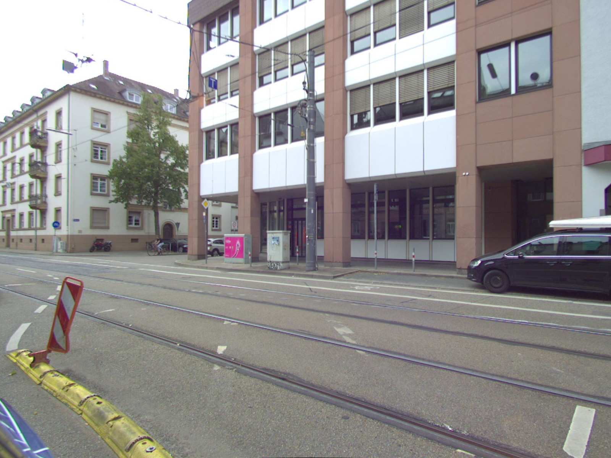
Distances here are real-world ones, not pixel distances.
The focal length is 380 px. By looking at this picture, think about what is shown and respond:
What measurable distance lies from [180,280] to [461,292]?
932cm

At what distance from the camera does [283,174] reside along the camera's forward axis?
19.3 metres

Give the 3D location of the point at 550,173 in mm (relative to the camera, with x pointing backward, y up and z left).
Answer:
(-14409, 2063, -9393)

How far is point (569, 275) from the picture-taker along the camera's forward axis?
932cm

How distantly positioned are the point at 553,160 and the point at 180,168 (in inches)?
1248

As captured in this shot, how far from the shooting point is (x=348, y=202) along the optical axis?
56.1 feet

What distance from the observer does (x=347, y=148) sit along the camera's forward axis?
55.1 ft

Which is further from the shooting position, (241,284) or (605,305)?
(241,284)

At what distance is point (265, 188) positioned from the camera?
20082mm

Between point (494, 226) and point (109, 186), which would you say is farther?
point (109, 186)

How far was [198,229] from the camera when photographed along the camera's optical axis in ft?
77.6

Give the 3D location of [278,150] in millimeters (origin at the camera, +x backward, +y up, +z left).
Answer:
(-19609, 3934, 1381)

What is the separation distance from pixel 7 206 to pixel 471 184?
5627 cm

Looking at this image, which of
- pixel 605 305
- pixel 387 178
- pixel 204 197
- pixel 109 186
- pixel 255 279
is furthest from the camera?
pixel 109 186

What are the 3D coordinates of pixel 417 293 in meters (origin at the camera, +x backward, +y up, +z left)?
(-10.37, -1.72, -3.08)

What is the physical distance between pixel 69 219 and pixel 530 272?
38241mm

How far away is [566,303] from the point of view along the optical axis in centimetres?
867

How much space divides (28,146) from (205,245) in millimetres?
33834

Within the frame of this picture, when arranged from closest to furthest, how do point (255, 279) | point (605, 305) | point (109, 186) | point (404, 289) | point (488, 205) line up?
point (605, 305)
point (404, 289)
point (255, 279)
point (488, 205)
point (109, 186)

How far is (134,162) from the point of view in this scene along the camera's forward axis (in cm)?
3401

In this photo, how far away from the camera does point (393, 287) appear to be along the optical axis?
11.9 m

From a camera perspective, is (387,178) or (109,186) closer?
(387,178)

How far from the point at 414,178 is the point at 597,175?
20.2ft
